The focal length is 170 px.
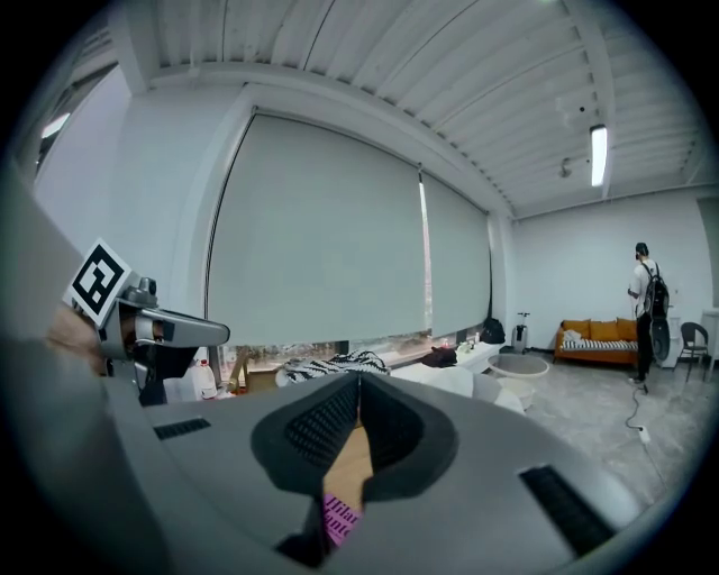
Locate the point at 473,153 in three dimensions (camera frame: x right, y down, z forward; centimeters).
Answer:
(144.7, -176.3, 161.1)

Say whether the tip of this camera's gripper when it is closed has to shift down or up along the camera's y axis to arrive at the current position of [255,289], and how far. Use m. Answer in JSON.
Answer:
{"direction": "up", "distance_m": 0.049}

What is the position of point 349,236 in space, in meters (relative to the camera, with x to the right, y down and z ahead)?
(-0.092, -0.392, 1.236)

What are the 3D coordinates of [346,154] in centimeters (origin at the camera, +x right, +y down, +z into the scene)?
(-13.6, -116.8, 124.3)

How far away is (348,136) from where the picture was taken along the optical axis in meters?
1.252

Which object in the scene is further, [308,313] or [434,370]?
[434,370]

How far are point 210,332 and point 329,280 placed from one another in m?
1.010

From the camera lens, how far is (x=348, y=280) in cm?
122.1

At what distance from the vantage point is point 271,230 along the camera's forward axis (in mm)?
980

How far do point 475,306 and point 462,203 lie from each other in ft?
4.881

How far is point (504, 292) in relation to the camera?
230.0 centimetres

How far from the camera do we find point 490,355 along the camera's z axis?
76.84 inches

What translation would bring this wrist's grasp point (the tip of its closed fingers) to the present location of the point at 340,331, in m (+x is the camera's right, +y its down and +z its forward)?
(-0.144, 0.256, 1.071)

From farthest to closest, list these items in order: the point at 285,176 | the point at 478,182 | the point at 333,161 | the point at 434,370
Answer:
1. the point at 478,182
2. the point at 434,370
3. the point at 333,161
4. the point at 285,176

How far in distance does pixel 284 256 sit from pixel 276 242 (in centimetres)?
10.8

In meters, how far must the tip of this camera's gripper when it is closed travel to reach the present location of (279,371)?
0.838

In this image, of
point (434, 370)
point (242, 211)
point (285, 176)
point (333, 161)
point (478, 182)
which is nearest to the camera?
point (242, 211)

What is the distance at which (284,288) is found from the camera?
3.329ft

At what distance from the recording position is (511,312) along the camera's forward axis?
2.425 metres

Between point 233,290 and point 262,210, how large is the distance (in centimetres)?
53.8

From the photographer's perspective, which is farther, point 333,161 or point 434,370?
point 434,370

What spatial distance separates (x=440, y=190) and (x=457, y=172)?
1.210ft

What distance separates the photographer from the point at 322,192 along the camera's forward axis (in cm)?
114.4

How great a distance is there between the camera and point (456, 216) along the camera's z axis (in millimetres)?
1969

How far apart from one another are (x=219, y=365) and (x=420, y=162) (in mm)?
2689

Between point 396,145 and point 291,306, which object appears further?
point 396,145

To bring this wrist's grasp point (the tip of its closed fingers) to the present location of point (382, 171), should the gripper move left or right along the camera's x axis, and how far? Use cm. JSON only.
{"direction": "right", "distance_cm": 20.0}
